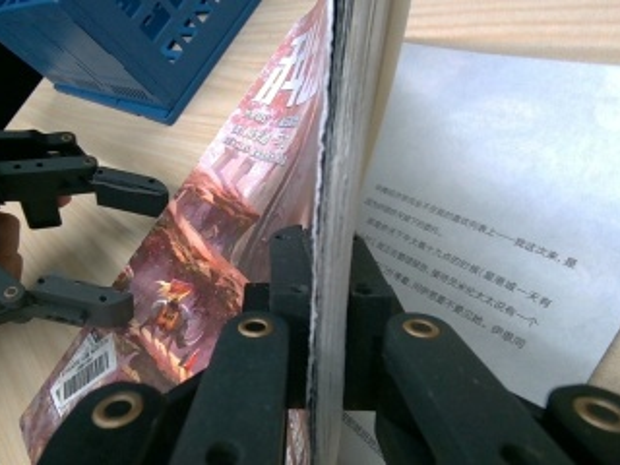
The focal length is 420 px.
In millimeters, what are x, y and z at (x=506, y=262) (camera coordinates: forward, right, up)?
(140, 62, -10)

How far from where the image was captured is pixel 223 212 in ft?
0.662

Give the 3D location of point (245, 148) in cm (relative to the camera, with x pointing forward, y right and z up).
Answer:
(21.7, -3.4, 4.4)

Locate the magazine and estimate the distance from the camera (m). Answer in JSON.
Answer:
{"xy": [223, 212], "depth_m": 0.202}

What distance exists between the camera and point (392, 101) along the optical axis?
0.195 meters

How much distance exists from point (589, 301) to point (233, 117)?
0.613 ft

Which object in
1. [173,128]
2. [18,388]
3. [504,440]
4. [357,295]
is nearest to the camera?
[504,440]

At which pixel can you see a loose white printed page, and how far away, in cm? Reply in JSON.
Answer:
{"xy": [504, 175], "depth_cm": 15.4}

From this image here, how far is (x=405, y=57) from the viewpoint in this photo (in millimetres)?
205

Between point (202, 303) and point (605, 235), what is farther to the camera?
point (202, 303)

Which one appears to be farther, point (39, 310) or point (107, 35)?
point (107, 35)

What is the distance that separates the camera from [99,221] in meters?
0.262

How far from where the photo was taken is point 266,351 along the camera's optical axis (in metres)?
0.064

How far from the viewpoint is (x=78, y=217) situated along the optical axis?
0.911ft

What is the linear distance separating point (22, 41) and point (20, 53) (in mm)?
52

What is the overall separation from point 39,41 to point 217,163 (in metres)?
0.195

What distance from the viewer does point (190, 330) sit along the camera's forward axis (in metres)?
0.177

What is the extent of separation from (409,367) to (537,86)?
0.144 m

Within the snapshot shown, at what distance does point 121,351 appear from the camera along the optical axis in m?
0.191
